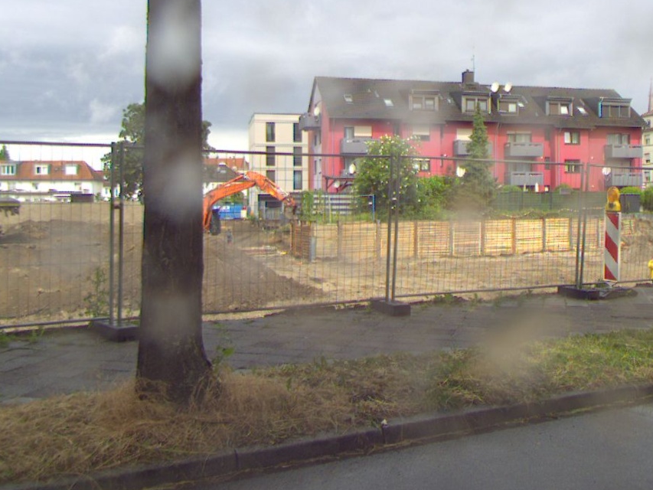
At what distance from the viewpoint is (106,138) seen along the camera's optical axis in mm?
7962

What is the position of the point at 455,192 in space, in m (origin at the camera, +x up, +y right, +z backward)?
(3.86, 9.89, -57.53)

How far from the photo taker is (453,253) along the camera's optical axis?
50612 millimetres

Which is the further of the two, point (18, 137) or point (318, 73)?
point (318, 73)

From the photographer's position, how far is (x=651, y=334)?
7.69 meters

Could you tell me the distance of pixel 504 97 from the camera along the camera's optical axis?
243ft

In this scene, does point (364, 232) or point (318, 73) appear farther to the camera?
point (318, 73)

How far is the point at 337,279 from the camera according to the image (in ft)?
117

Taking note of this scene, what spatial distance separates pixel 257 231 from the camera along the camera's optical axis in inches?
2367

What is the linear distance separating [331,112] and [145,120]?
214 feet

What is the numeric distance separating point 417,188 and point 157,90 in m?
50.0

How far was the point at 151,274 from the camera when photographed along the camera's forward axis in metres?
4.89

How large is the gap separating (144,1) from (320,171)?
6783cm

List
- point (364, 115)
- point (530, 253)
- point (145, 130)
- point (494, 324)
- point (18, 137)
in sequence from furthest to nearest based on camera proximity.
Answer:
point (364, 115)
point (530, 253)
point (494, 324)
point (18, 137)
point (145, 130)

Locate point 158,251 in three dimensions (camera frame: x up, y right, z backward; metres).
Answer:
(-0.04, -1.07, -4.85)

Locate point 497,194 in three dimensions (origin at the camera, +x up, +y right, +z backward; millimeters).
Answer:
(3964, 13978, -60985)

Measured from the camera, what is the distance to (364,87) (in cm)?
7281

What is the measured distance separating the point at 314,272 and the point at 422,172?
2540 cm

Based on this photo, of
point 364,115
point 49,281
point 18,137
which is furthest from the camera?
point 364,115

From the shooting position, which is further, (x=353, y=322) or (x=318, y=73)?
(x=318, y=73)

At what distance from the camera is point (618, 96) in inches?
3020

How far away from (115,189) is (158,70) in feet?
11.5

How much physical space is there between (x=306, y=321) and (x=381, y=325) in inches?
33.2
